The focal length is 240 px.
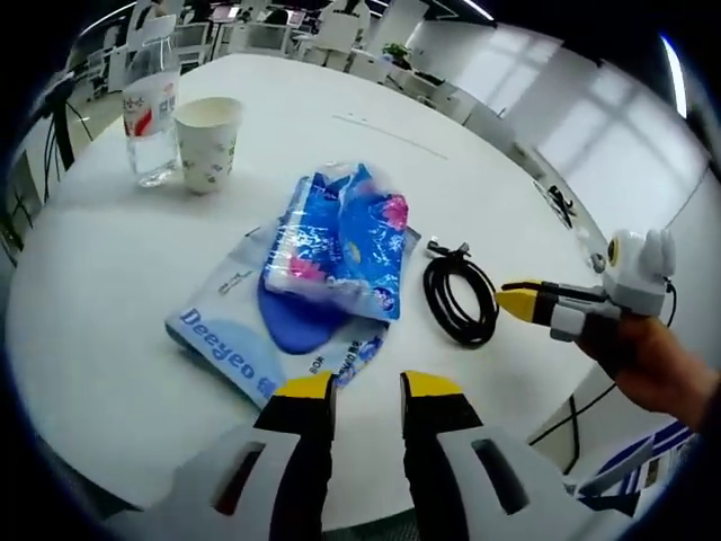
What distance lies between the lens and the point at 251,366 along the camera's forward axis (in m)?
0.125

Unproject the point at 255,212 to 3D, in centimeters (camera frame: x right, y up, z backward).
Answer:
(-10.7, 5.4, -20.5)

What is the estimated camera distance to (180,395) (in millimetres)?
103

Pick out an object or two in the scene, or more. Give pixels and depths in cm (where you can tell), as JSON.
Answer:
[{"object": "black coiled cable", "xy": [460, 295]}, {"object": "paper cup", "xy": [208, 141], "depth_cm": 13.9}, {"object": "blue tissue packet", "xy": [338, 242], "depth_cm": 17.2}, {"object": "clear water bottle", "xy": [150, 107]}, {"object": "white round table", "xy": [101, 282]}]

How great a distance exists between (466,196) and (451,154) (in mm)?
199

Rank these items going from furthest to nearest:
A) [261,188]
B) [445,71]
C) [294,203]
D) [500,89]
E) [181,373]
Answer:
[445,71], [500,89], [261,188], [294,203], [181,373]

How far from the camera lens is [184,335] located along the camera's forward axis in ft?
0.330

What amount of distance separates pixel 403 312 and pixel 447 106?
10.454ft

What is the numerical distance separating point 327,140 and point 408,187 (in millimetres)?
147

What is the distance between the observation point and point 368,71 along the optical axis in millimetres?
2200

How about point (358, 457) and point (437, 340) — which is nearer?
point (358, 457)

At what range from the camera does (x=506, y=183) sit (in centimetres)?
68.4

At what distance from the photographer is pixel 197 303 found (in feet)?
0.418

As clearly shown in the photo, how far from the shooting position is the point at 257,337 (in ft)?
0.470

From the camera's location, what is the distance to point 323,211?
205 millimetres

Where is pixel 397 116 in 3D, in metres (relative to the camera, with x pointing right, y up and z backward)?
(0.079, 0.417, -0.555)

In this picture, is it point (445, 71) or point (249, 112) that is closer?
point (249, 112)

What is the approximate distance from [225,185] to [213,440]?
0.228m
